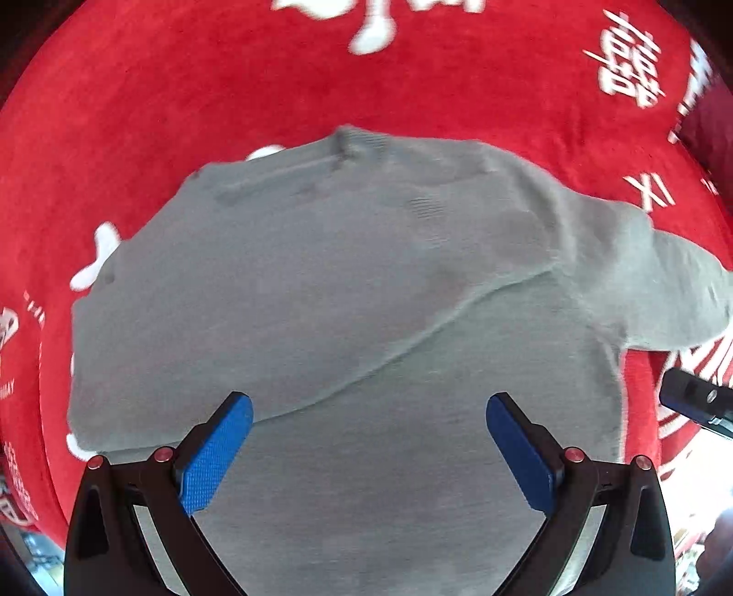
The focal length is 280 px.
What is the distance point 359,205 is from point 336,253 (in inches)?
1.88

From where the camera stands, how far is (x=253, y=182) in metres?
0.229

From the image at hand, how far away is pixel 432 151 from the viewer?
0.239m

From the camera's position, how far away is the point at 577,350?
0.190 m

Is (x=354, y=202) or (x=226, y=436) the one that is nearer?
(x=226, y=436)

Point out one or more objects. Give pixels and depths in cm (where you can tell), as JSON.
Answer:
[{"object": "small grey knit sweater", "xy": [321, 284], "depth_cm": 20.8}, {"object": "red cloth", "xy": [183, 92]}]

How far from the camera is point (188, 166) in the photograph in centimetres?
22.1

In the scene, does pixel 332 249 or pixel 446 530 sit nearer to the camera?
pixel 446 530

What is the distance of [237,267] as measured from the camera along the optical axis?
215 mm

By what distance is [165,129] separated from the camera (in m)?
0.191

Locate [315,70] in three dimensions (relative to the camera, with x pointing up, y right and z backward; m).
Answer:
(0.228, -0.051, -0.194)

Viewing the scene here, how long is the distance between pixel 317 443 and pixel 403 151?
10.20 inches

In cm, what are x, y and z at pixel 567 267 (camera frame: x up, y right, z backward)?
(4.0, 18.4, -21.4)

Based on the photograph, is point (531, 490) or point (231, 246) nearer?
point (531, 490)

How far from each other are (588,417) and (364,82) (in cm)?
36.2

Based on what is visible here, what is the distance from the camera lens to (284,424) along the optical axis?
0.182 metres

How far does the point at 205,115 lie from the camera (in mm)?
198

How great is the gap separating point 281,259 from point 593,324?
27.8 centimetres
